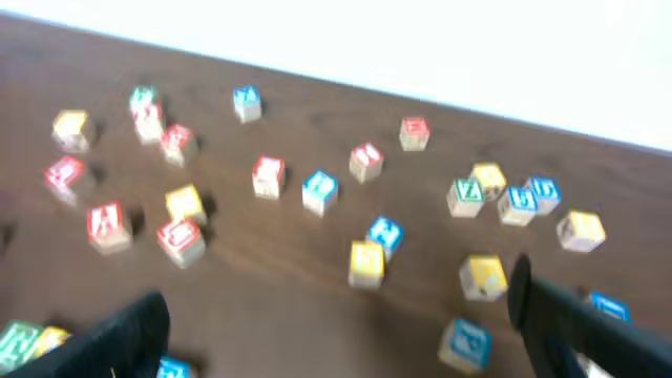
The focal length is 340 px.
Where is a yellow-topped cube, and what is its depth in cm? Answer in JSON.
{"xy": [481, 271], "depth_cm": 32.5}
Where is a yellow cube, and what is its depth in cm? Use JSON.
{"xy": [183, 198], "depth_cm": 35.4}
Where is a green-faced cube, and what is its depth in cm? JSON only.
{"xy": [465, 193], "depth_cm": 38.5}
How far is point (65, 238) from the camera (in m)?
0.350
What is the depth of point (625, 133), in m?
0.494
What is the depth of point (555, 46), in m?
0.435
